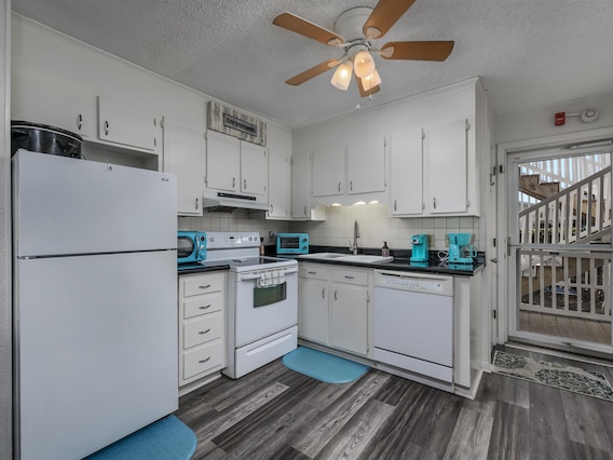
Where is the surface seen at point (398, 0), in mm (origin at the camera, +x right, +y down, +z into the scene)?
(405, -1000, 1255)

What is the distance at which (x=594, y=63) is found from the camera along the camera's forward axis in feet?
6.85

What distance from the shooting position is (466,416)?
1883 mm

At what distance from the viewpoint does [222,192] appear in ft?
9.63

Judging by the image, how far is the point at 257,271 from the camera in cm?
257

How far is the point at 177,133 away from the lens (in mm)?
2604

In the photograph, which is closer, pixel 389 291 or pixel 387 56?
pixel 387 56

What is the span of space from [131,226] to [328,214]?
2.31 m

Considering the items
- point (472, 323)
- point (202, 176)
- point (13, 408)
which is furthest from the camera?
point (202, 176)

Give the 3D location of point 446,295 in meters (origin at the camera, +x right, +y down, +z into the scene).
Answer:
(1.05, 0.49, 2.14)

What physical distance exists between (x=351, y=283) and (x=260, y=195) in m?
1.42

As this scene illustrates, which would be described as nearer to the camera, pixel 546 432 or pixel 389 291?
pixel 546 432

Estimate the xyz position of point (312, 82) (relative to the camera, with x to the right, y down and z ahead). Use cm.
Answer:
(6, -128, 253)

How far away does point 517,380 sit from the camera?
2318 mm

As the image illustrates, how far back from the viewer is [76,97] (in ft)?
6.77

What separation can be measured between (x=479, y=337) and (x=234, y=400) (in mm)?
2070

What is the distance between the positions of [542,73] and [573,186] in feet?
4.52

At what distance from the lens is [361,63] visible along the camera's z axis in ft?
5.52

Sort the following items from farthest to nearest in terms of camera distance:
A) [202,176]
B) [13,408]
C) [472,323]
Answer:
[202,176] → [472,323] → [13,408]

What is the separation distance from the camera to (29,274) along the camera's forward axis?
1.46 meters

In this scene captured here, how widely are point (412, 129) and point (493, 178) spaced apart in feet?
3.58

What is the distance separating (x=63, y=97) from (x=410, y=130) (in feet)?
8.84
